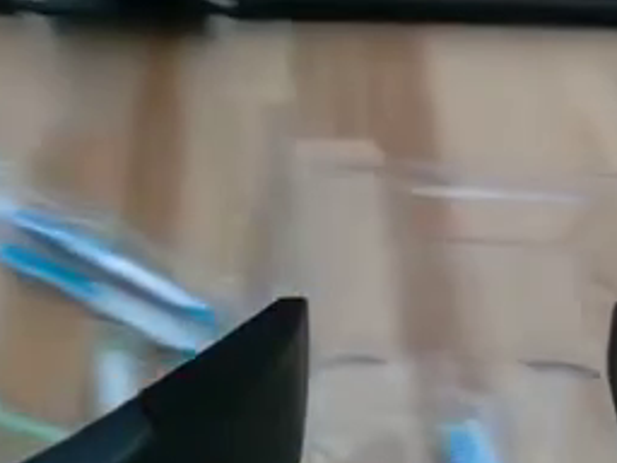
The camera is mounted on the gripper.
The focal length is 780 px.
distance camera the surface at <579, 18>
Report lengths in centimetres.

approximately 49.1 centimetres

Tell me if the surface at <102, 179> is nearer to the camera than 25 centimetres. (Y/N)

N

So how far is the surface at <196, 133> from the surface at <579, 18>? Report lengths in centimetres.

approximately 26.2 centimetres

